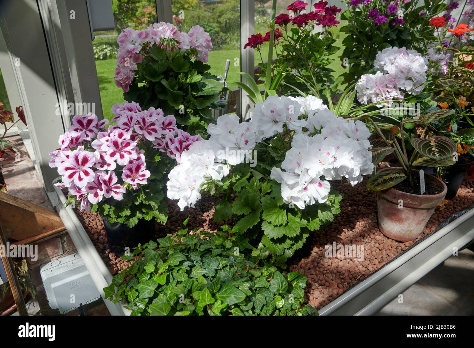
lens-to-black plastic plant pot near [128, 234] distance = 863mm
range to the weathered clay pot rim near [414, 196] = 888mm
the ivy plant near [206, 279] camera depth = 674mm
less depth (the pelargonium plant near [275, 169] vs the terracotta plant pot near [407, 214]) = the pelargonium plant
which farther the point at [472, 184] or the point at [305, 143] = the point at [472, 184]
